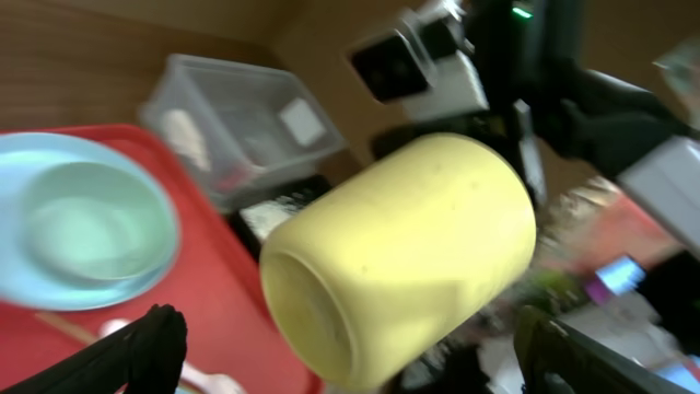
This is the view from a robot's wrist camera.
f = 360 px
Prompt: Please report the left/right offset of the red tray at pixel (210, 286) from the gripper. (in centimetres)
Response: 16.1cm left

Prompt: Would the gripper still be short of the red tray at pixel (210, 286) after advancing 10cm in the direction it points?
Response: yes

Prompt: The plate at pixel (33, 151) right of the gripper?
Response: no

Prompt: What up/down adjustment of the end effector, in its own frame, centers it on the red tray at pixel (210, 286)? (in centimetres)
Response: 19.7cm down

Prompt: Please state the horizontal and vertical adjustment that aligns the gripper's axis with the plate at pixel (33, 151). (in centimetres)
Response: 29.7cm left, 3.3cm down

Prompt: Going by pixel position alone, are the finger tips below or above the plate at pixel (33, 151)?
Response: below

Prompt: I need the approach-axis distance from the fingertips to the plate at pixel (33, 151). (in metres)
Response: 0.243m

